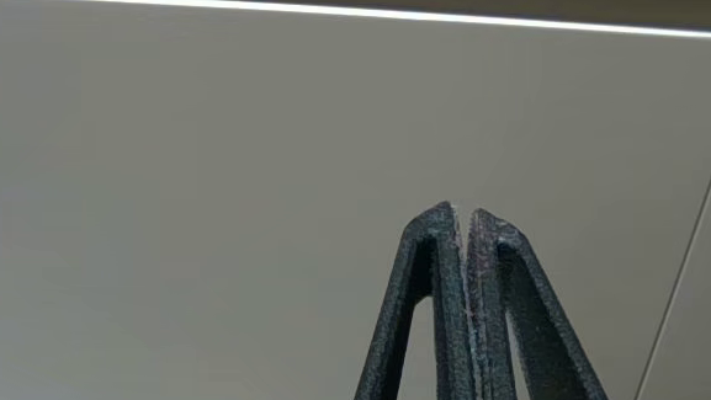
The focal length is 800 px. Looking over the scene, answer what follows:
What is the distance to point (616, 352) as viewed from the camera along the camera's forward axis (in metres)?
0.395

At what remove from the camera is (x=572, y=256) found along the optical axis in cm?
35.7

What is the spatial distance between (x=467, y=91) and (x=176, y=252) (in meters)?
0.178

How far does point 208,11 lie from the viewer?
1.017 feet

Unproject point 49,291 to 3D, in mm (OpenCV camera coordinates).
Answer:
(-169, 51, 450)

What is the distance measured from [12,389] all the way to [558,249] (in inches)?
15.03

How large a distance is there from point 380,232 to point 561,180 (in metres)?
0.087

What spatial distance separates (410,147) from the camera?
33.4cm

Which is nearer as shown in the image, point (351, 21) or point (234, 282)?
point (351, 21)

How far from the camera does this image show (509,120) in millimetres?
315

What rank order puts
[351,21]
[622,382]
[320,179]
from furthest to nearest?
[622,382] > [320,179] > [351,21]

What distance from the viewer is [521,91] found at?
0.305 meters

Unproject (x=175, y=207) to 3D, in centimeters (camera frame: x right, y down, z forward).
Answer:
(-8.4, 0.4, 38.5)

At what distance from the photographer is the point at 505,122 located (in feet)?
1.037

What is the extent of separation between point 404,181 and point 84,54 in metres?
0.141

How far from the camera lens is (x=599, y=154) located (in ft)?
1.040

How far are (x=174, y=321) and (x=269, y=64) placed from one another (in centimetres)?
18.8

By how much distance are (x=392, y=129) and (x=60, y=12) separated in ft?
0.451

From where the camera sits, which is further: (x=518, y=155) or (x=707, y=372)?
(x=707, y=372)

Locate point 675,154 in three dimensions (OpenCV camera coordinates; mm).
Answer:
(126, -18, 310)

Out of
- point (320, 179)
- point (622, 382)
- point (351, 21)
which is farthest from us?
point (622, 382)

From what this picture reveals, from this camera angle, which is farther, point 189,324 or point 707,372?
point 189,324

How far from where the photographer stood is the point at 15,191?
39.9 centimetres
